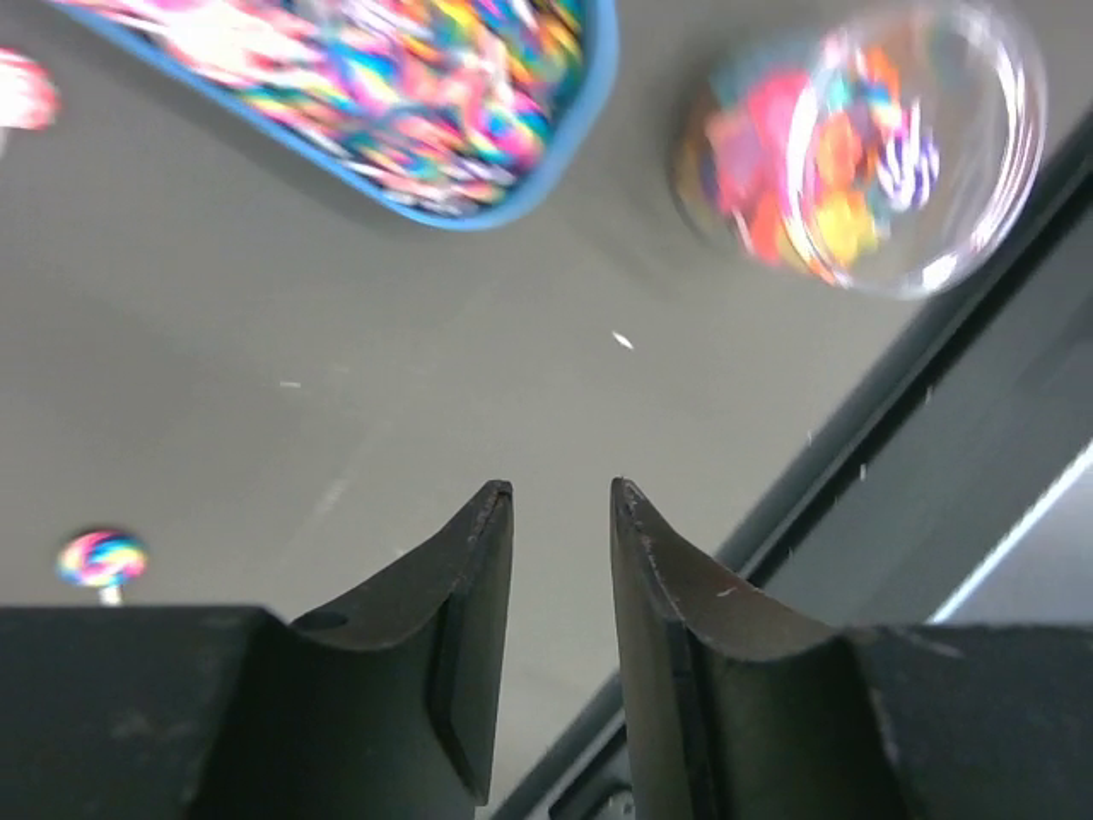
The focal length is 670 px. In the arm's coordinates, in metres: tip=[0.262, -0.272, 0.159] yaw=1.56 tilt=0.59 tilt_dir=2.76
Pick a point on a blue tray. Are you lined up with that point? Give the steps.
Blue tray: at (602, 55)
Going straight down, the gripper lands at: (482, 347)
Offset right in the picture ~ 0.039 m
Offset up in the picture ~ 0.106 m
Picture right, in the arm's axes = (cos(yaw), sin(yaw)) = (cos(1.56), sin(1.56)) = (0.011, 1.000)
Picture up, in the arm's axes = (-sin(yaw), cos(yaw)) = (-1.000, 0.011)
Move = offset right * picture right + offset up * picture up = 0.039 * (0.011, 1.000) + 0.106 * (-1.000, 0.011) = (-0.106, 0.040) m
Goal = tip + move = (0.262, -0.272) + (-0.106, 0.040) = (0.156, -0.232) m
Distance to move = sqrt((-0.106)**2 + 0.040**2) = 0.113 m
Lined up (within 0.02 m)? 0.113 >= 0.02, so no
